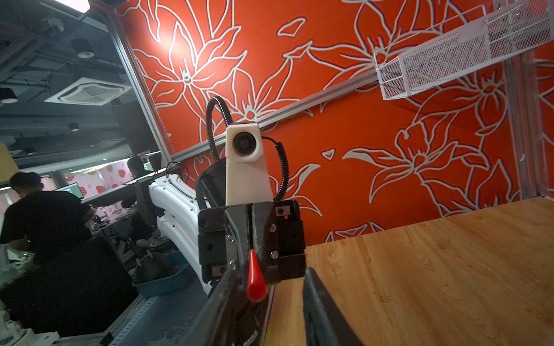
What's the camera depth reading for the point at (387, 268)? Use centimeters. Tell me briefly.

The depth of the point at (387, 268) is 47.1 cm.

So how far away from us is the point at (296, 112) in this picture? Use centimeters. Tell me briefly.

The z-distance from the camera to the point at (296, 112) is 61.0 cm.

Where along the depth axis is the point at (54, 250), counting from the camera? Use centimeters. Tell me briefly.

The point at (54, 250) lies at roughly 124.0 cm from the camera.

What is the depth value of the point at (309, 42)? Use centimeters. Tell me briefly.

The point at (309, 42) is at a depth of 57.7 cm.

Depth of the point at (381, 208) from the viewer? Use centimeters. Tell me briefly.

The point at (381, 208) lies at roughly 64.0 cm from the camera.

What's the camera's distance to the point at (457, 92)? Use centimeters. Tell me briefly.

The camera is separated from the point at (457, 92) by 52.8 cm.

Does the point at (316, 59) fall at a range of less than 80 cm from the camera?

yes

